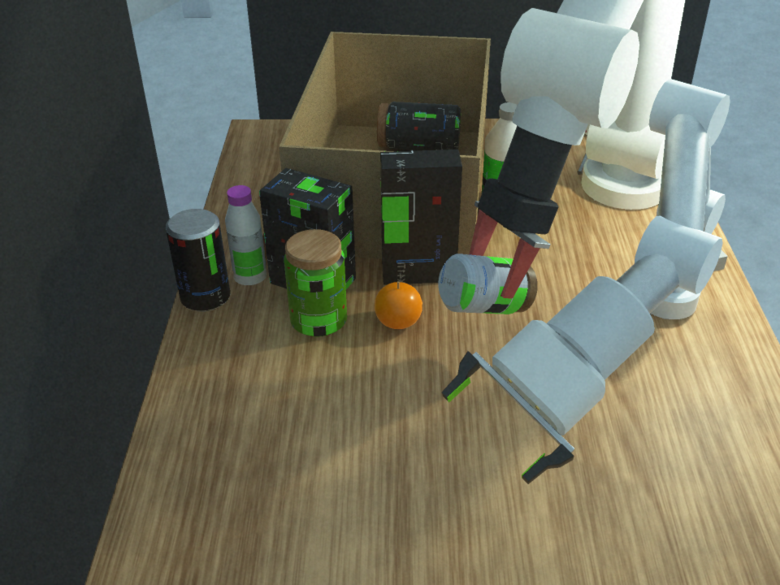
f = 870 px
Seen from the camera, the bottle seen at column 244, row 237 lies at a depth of 1133 millimetres.
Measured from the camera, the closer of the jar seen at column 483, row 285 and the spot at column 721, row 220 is the jar seen at column 483, row 285.
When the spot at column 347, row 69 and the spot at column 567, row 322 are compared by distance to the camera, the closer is the spot at column 567, row 322.
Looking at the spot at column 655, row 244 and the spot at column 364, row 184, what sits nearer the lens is the spot at column 655, row 244.
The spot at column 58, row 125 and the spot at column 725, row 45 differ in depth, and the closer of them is the spot at column 58, row 125.
